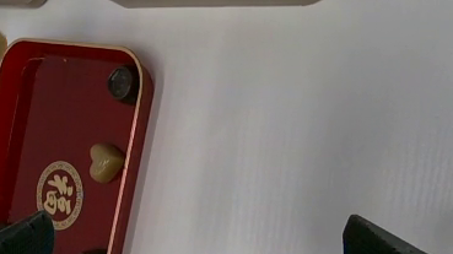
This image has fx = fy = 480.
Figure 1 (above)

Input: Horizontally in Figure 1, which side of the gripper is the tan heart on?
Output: left
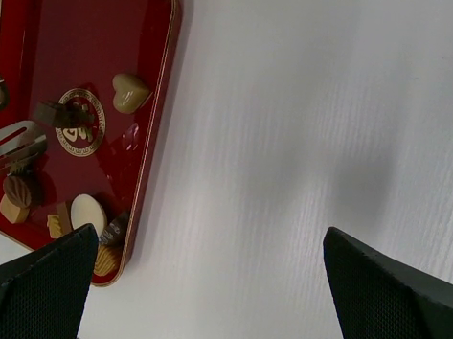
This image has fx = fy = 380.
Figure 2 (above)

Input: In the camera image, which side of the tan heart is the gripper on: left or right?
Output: right
